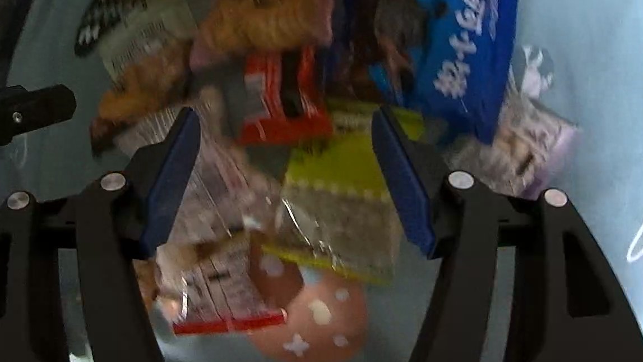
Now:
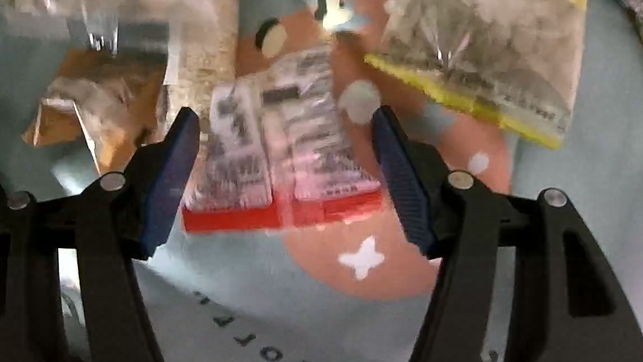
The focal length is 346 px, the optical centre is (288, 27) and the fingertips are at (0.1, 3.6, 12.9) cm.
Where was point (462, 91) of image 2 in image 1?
[323, 259]
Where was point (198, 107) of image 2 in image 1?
[175, 283]
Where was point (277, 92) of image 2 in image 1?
[216, 274]
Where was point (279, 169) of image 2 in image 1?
[225, 310]
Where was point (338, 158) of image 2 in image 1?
[258, 301]
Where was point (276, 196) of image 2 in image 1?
[222, 318]
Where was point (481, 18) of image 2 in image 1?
[326, 218]
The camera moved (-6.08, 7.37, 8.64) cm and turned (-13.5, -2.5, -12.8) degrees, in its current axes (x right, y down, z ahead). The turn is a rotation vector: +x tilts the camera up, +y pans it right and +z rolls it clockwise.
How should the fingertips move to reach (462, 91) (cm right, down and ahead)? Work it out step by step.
Same point in image 1: (323, 259)
Lens distortion: too large to triangulate
Estimated depth ≈ 11.2 cm
Right of the camera ≈ 6.3 cm
Down from the camera ≈ 2.3 cm
Offset = (right, down, depth) − fingertips = (6.3, 2.3, 11.2) − (0.1, 3.6, 12.9) = (6.2, -1.3, -1.7) cm
Would closing now pinch that exact spot? no
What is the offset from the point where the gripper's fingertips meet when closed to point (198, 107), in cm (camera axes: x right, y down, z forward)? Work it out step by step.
Same point in image 1: (175, 283)
Lens distortion: too large to triangulate
Estimated depth ≈ 13.1 cm
Right of the camera ≈ -3.5 cm
Down from the camera ≈ 3.2 cm
Offset = (right, down, depth) − fingertips = (-3.5, 3.2, 13.1) − (0.1, 3.6, 12.9) = (-3.6, -0.4, 0.2) cm
Would closing now pinch that exact spot? maybe
